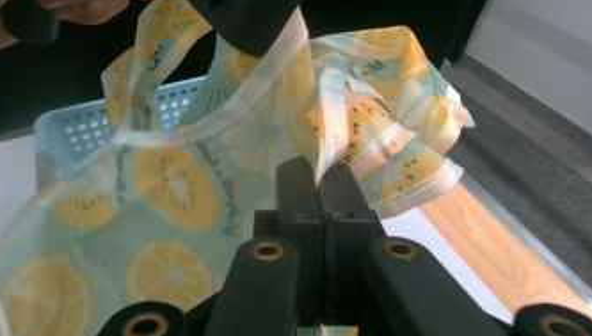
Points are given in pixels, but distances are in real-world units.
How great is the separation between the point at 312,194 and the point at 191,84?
18.10 inches

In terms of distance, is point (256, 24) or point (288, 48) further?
point (288, 48)

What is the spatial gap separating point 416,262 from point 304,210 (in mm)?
25

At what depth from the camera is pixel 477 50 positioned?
5.928ft

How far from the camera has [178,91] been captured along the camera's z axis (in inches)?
19.87

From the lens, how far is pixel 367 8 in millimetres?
1535

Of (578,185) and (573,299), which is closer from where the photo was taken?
(573,299)

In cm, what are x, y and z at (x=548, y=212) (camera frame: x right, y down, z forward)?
(84.1, 14.8, 133.1)

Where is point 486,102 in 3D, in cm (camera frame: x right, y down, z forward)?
(82.6, -28.7, 172.4)

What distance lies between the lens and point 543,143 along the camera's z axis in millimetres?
1565

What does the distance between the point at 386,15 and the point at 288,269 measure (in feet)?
5.497

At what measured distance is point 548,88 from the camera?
159.0 cm

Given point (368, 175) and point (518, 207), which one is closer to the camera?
point (368, 175)

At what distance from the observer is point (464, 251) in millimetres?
469

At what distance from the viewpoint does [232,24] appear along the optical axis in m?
0.111

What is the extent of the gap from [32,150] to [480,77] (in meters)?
1.829

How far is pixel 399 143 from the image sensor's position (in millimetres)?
141

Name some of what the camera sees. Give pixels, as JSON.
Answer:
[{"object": "bag", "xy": [166, 185]}]
